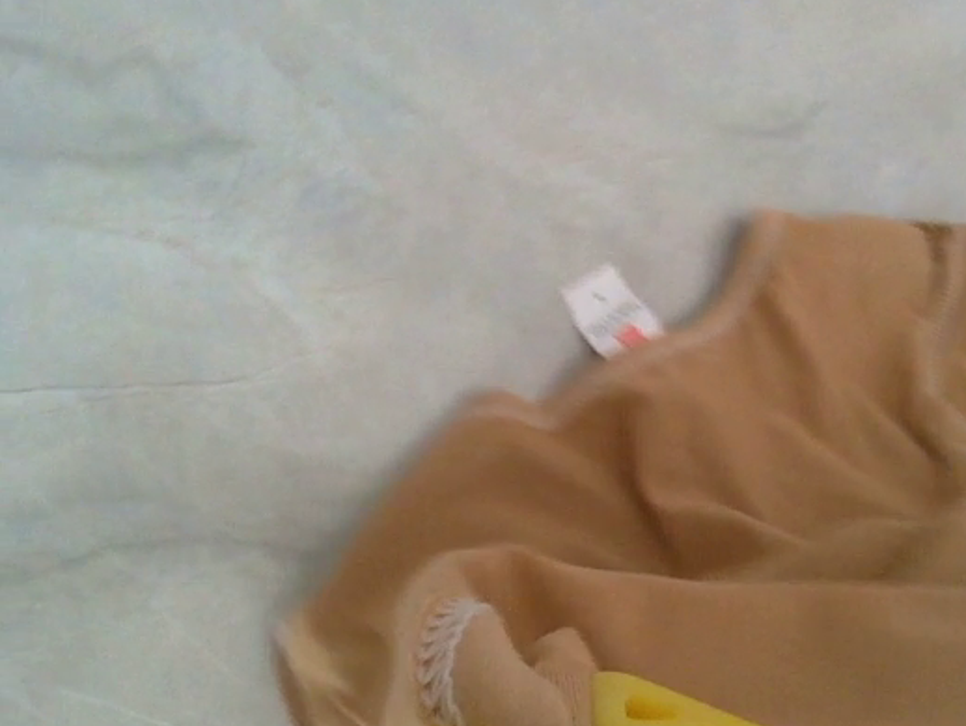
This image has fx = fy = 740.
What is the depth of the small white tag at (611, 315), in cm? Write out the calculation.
True size: about 3.1 cm
Edges: (585, 276), (631, 345)
Size in the image = sqrt((631 - 585)^2 + (345 - 276)^2) = 83 px
Distance = focal length * true size / size in the image = 740 * 3.1 / 83 = 27.6 cm
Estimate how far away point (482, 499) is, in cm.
24.4
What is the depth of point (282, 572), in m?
0.221
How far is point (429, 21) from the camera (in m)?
0.234
